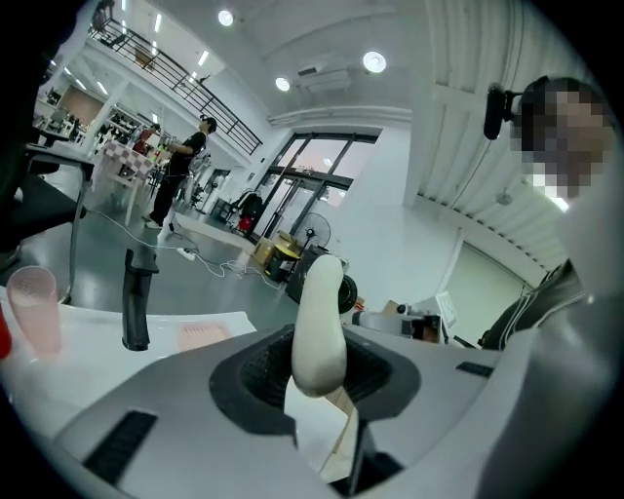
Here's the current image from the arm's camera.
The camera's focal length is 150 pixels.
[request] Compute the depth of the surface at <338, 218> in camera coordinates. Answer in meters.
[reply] 2.94 m
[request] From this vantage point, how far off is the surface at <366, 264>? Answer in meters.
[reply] 2.50 m
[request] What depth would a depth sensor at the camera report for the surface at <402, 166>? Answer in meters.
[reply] 2.51 m
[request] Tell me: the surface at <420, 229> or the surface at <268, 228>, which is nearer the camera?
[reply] The surface at <420, 229>
